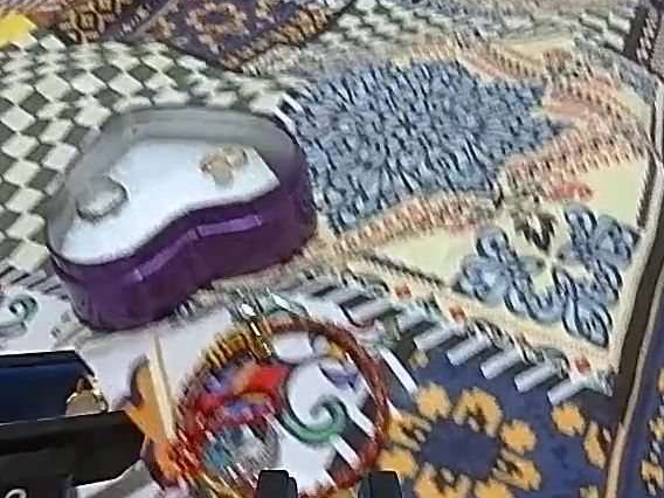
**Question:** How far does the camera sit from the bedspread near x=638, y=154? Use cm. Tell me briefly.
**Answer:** 25.5 cm.

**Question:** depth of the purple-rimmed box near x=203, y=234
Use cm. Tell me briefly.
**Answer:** Its depth is about 25.2 cm.

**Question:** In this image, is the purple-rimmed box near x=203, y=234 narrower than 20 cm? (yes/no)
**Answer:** yes

